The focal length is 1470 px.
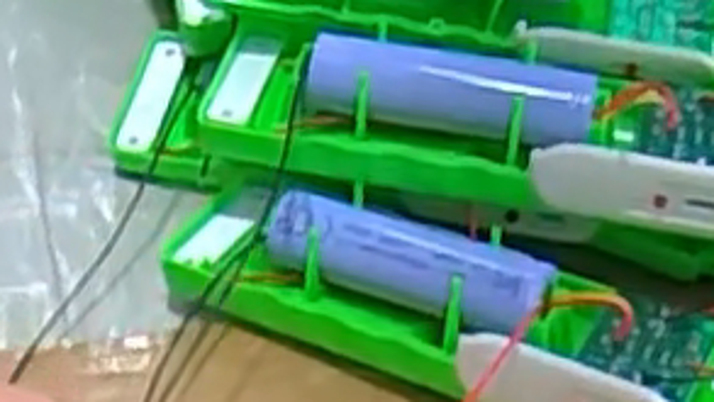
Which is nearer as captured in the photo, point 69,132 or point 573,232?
point 573,232

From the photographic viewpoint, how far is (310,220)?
332mm

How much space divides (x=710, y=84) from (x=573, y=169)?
4.8cm

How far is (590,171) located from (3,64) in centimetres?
19.2

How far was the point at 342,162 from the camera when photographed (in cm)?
33.6

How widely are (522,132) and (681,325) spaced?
2.24 inches

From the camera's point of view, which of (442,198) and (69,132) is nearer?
(442,198)

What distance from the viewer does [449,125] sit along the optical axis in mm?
339

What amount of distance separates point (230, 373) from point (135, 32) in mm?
141

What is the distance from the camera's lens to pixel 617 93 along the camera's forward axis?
13.18 inches

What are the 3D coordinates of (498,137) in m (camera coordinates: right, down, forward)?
(0.032, -0.015, 0.337)

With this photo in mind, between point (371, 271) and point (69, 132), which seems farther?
point (69, 132)

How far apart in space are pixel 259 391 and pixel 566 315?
2.78 inches

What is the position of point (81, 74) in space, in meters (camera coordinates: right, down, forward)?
(-0.078, -0.036, 0.422)

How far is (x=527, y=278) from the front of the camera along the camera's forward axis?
1.033 ft

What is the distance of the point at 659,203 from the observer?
1.051 feet

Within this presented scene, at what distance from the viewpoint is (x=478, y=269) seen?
0.318 m

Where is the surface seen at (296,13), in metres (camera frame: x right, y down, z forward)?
(-0.015, -0.045, 0.354)

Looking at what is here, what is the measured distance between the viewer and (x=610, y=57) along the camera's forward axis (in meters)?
0.341

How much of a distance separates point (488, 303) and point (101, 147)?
0.133 meters

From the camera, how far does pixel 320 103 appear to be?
341 mm
